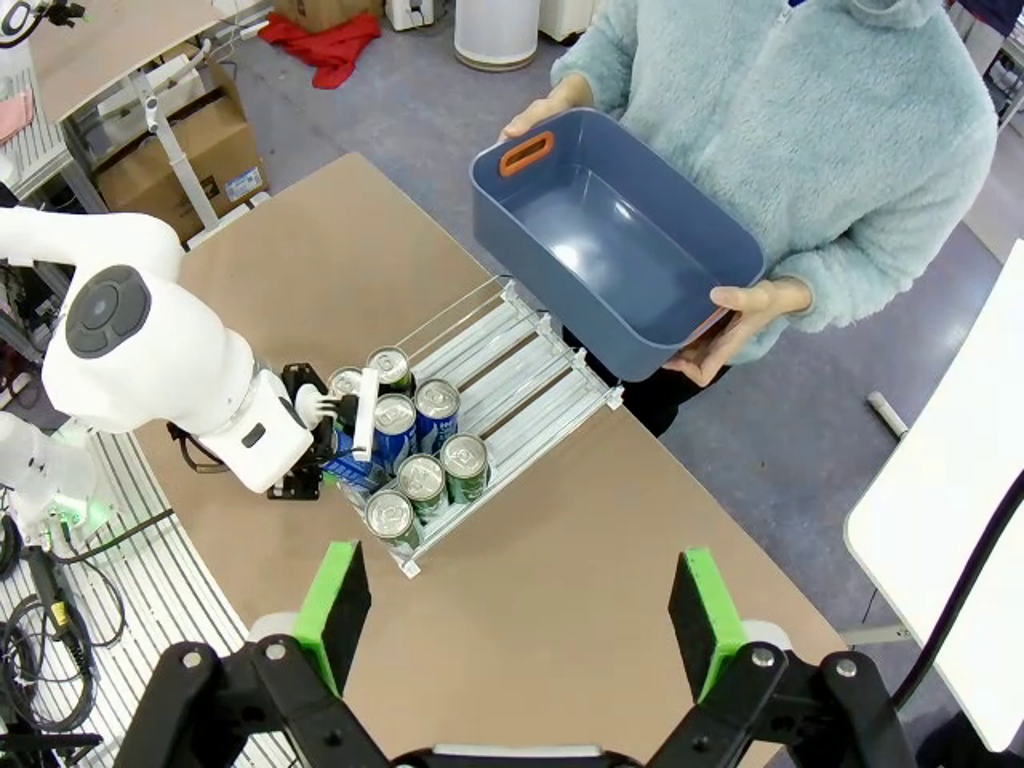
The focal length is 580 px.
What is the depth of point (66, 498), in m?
0.758
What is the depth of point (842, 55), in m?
0.415
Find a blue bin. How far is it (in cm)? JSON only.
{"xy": [624, 248], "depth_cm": 66.9}
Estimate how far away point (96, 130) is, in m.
1.707
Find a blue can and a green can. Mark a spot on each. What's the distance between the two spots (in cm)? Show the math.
Blue can: at (436, 396), depth ≈ 65.0 cm
Green can: at (464, 455), depth ≈ 62.1 cm
Offset across the image ≈ 7.3 cm
Depth offset = 65.0 − 62.1 = 2.9 cm
Straight-line distance = √(offset across the image² + depth offset²) = √(7.3² + 2.9²) = 7.9 cm
